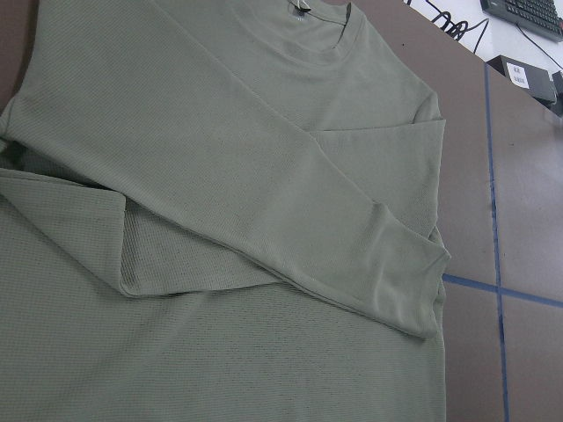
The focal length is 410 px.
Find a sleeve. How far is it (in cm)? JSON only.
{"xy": [142, 112], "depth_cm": 34.4}
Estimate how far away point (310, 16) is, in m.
0.486
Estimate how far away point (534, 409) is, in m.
0.593
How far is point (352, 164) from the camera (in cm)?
47.3
